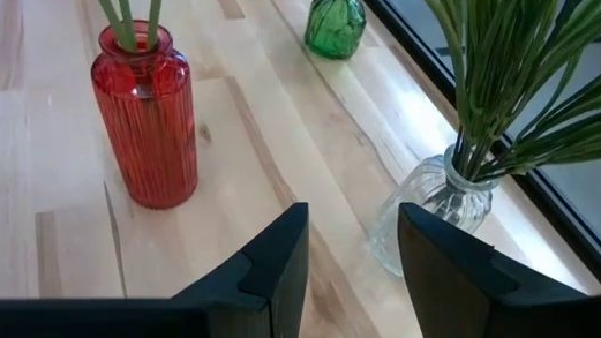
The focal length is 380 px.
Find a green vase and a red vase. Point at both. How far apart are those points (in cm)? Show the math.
Green vase: pixel (335, 27), depth ≈ 41.3 cm
Red vase: pixel (142, 79), depth ≈ 20.1 cm
Difference in the image plane ≈ 14.9 cm
Depth difference = 41.3 − 20.1 = 21.2 cm
Total distance = √(difference in the image plane² + depth difference²) = √(14.9² + 21.2²) = 25.9 cm
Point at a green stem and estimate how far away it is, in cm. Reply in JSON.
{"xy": [158, 0], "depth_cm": 17.5}
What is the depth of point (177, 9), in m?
0.431
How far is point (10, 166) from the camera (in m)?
0.272
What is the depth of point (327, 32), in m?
0.418
